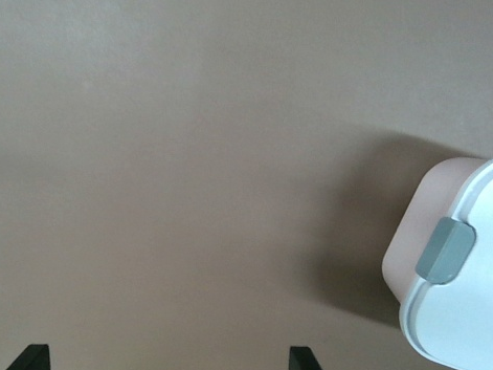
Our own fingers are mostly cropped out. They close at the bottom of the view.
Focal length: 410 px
What is the distance that the fingertips are from the white lid located at [462, 311], in inches? Reply in plain English.
My estimate: 15.1 inches.
